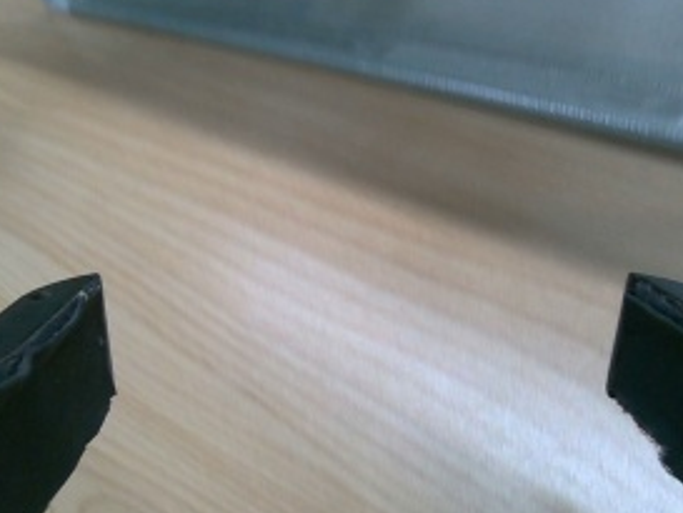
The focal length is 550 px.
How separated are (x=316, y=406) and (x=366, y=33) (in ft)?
0.63

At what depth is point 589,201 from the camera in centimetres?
18.9

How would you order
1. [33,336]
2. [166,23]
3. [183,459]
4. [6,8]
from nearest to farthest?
[33,336] → [183,459] → [166,23] → [6,8]

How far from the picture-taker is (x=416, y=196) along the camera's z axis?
0.681 ft

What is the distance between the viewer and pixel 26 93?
32.4cm

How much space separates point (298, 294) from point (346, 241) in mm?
27

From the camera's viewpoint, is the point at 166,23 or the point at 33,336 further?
the point at 166,23

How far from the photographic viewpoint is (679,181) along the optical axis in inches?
7.28

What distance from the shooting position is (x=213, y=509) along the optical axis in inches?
6.20

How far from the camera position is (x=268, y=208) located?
0.727ft

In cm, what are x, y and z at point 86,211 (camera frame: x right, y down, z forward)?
(-12.0, -2.1, 24.8)

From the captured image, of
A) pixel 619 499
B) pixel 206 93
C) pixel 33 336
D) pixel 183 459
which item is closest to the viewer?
pixel 33 336

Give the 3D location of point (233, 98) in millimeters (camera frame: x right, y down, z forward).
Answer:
(-54, -79, 270)

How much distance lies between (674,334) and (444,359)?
0.304 ft

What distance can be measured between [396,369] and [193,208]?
4.56 inches

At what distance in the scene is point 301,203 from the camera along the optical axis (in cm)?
21.9

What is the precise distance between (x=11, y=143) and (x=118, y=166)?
3.43 inches

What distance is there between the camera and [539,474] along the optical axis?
0.14m

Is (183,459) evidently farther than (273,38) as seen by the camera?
No

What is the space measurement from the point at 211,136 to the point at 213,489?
0.531 ft

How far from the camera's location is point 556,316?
16.8 centimetres

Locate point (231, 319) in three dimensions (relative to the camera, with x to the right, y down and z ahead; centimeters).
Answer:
(-4.0, 2.3, 19.5)
